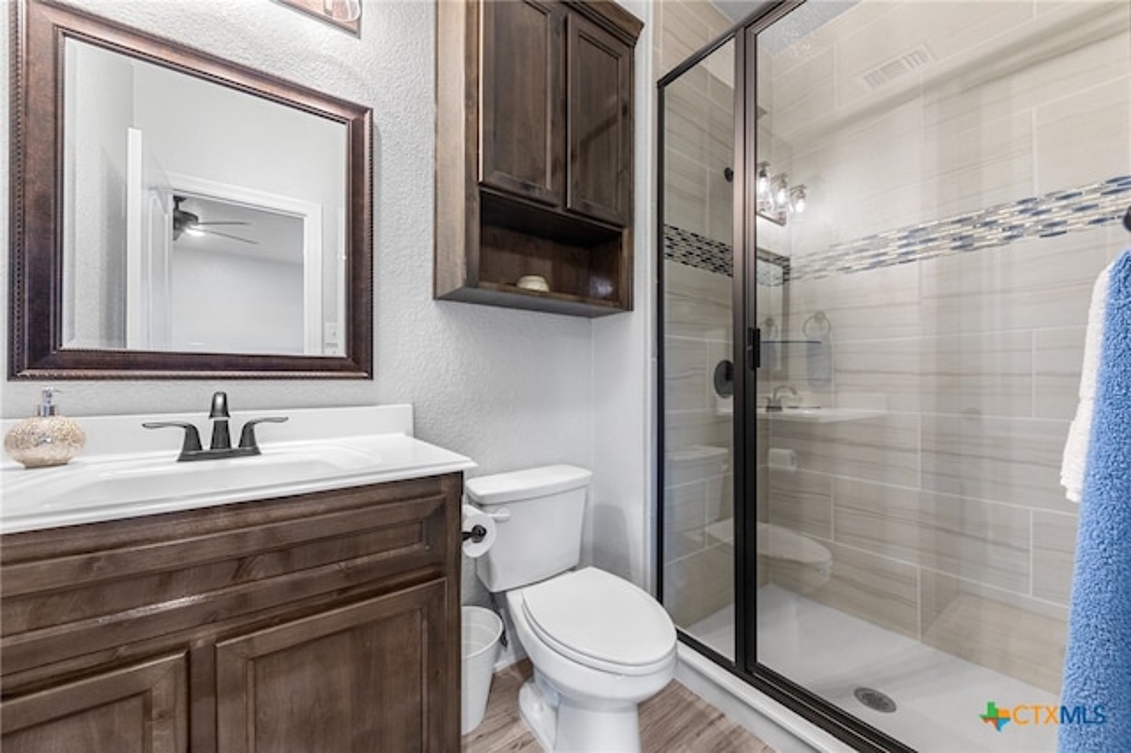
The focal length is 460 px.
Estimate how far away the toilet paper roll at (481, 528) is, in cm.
118.1
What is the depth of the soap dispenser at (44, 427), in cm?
88.8
